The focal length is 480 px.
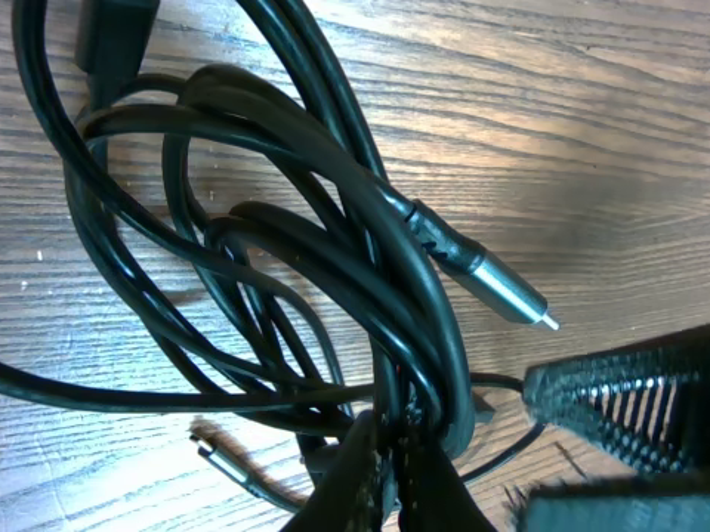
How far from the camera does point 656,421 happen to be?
0.164m

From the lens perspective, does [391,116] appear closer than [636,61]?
Yes

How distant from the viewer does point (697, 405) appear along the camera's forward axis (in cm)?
15.8

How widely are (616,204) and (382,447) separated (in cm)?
20.4

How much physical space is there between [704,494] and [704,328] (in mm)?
101

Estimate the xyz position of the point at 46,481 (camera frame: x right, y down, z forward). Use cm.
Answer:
(-11.1, 7.8, 18.3)

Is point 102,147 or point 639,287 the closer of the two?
point 102,147

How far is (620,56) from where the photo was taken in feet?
0.650

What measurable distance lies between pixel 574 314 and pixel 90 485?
0.756ft

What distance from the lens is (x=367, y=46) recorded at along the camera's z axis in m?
0.164

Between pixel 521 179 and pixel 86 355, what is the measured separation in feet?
0.590

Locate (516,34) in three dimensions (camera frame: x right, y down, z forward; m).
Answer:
(0.062, -0.089, 0.179)

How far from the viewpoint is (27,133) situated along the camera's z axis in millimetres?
143

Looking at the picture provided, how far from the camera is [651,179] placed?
0.230 metres

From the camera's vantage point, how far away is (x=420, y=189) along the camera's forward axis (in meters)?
0.190

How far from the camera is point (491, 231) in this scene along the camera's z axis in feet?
0.684

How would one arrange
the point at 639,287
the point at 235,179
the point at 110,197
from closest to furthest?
the point at 110,197 → the point at 235,179 → the point at 639,287
